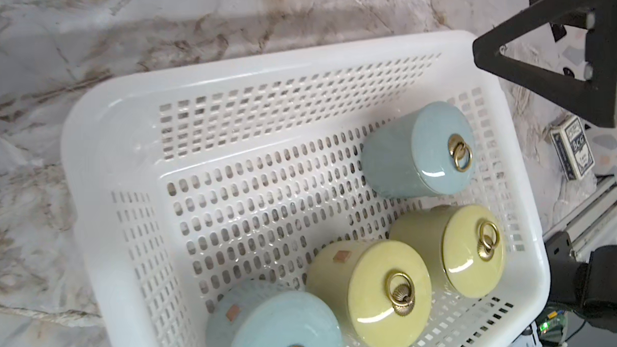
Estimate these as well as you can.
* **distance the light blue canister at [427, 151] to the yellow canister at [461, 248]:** 0.085 m
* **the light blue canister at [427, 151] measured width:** 0.073 m
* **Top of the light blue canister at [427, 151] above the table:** 0.103 m
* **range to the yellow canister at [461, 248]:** 0.300 m
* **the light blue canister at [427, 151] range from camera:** 0.292 m
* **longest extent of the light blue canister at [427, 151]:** 0.108 m
